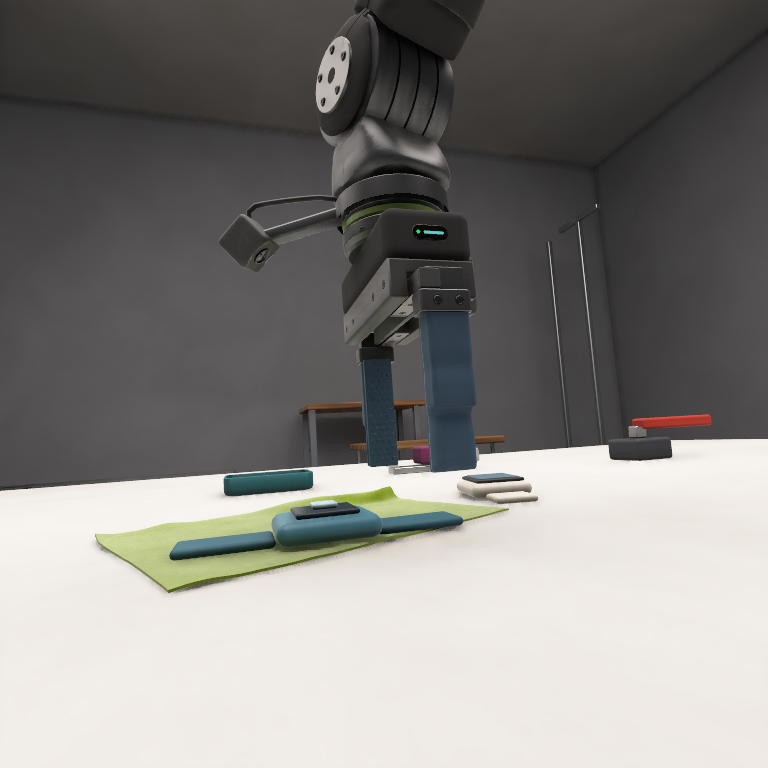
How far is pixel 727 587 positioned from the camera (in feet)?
0.505

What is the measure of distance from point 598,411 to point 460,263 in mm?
2645

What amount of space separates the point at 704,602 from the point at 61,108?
3.290 meters

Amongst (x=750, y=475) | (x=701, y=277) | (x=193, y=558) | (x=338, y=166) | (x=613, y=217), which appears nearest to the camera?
(x=193, y=558)

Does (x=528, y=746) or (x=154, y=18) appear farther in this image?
(x=154, y=18)

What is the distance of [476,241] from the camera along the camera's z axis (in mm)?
3097

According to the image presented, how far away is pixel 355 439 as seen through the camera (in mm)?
2724

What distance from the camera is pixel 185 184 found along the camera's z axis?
263.3cm

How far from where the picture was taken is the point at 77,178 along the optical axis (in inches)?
97.85

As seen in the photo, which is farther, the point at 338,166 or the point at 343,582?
the point at 338,166

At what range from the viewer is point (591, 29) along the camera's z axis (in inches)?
88.00

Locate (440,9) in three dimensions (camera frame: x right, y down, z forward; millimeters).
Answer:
(31, -205, 267)

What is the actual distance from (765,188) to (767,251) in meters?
0.301

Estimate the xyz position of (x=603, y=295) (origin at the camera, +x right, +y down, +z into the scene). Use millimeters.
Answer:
(1497, -603, 3325)

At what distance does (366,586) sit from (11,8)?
2806mm

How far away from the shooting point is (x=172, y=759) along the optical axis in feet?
0.279

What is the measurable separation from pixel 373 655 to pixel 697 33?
3.141m

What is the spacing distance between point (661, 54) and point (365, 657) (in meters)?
3.169

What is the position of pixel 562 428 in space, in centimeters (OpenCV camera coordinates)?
(113.7, 28.4, 310.8)

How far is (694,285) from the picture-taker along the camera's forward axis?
269.9 cm

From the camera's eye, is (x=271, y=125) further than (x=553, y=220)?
No

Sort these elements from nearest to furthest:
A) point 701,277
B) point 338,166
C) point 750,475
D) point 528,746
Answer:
point 528,746 → point 338,166 → point 750,475 → point 701,277

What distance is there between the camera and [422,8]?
0.264 metres
